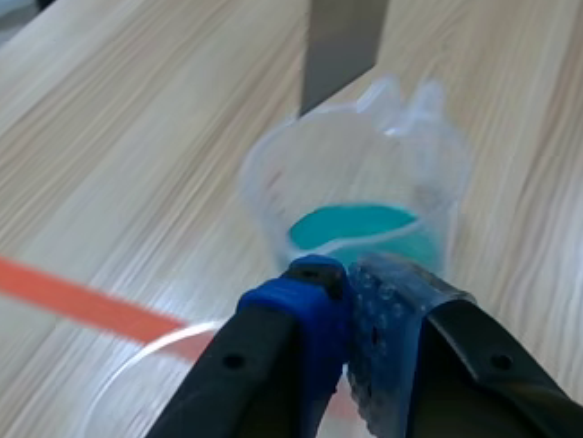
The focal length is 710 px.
Point <230, 17> appears at a camera distance of 55.7 centimetres.
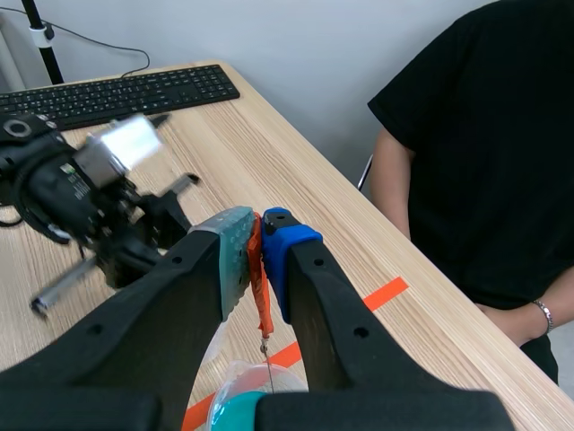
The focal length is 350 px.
Point <60, 69> appears at a camera distance of 90.0 centimetres.
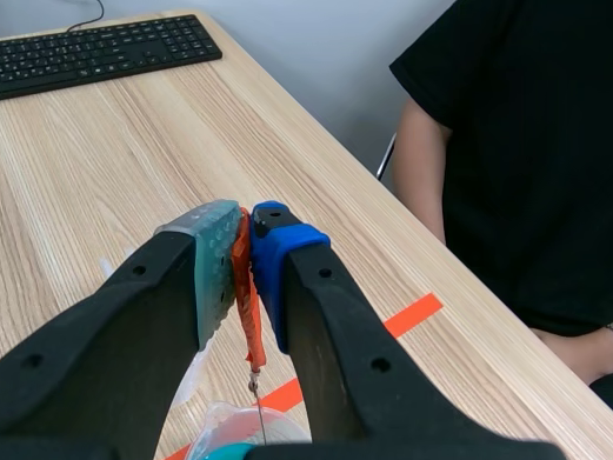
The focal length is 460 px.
Point <168, 127> appears at a camera distance of 60.8 centimetres.
